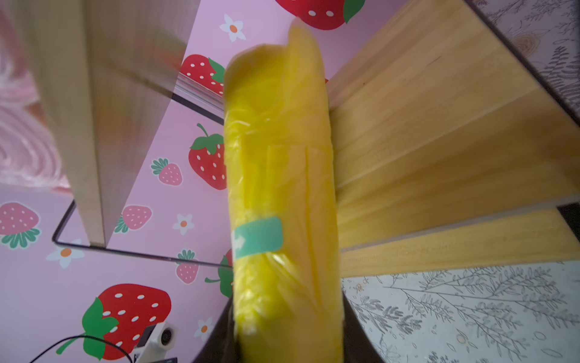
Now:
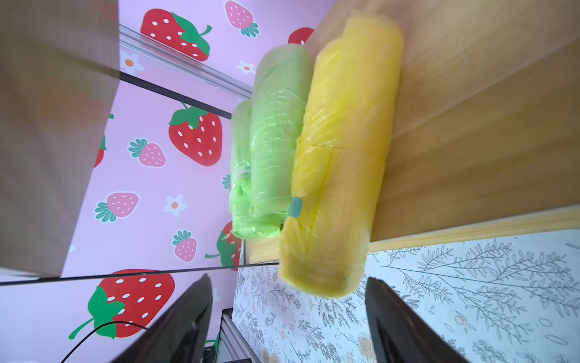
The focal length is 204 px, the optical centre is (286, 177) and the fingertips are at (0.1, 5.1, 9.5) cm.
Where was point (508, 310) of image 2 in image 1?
[506, 325]
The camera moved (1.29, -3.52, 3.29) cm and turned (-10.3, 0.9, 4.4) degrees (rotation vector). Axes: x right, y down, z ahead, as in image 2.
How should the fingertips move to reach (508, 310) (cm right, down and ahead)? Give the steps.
Match in image 1: (506, 325)
Lens distortion: small
With the camera's turn undone = (506, 325) rotated by (10.3, -0.9, -4.4) degrees = (487, 259)
Disparity in y = 259 - 310 = -51 px
Pixels from centre = 259 - 177 = 82 px
Depth = (focal length * move down - pixels from centre * move ahead) / disparity = (204 * (-3.52) - 82 * 3.29) / (-51) = (-718.08 - 269.78) / (-51) = -987.86 / (-51) = 19.4 cm
Right of the camera ~ 21.3 cm
Down from the camera ~ 11.8 cm
Offset = (right, down, depth) - fingertips = (21.3, 11.8, 19.4) - (0.1, 5.1, 9.5) = (21.2, 6.7, 9.9) cm
If I closed now, would that point be between the fingertips? no
